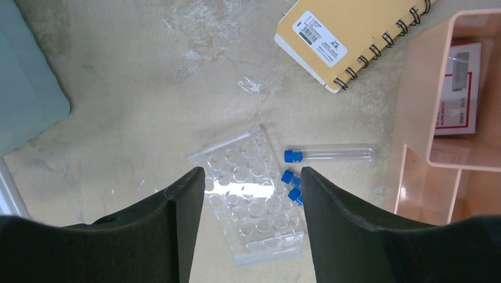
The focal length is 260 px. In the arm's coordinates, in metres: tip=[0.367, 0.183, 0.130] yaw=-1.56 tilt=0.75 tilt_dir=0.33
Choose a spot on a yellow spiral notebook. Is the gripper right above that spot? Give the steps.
Yellow spiral notebook: pixel (334, 35)
Going straight down, the gripper lands at: (287, 138)
Error right in the picture ≈ 0.041 m
Error up in the picture ≈ 0.095 m
Picture right, in the arm's axes = (cos(yaw), sin(yaw)) = (cos(-1.56), sin(-1.56)) = (0.011, -1.000)
Picture up, in the arm's axes = (-sin(yaw), cos(yaw)) = (1.000, 0.011)
Move = error right × picture right + error up × picture up = 0.041 × (0.011, -1.000) + 0.095 × (1.000, 0.011) = (0.095, -0.040) m
New position = tip + move = (0.367, 0.183) + (0.095, -0.040) = (0.462, 0.143) m
Distance to move = √(0.095² + (-0.040)²) = 0.103 m
Lined up (within 0.02 m)? 0.103 ≥ 0.02, so no
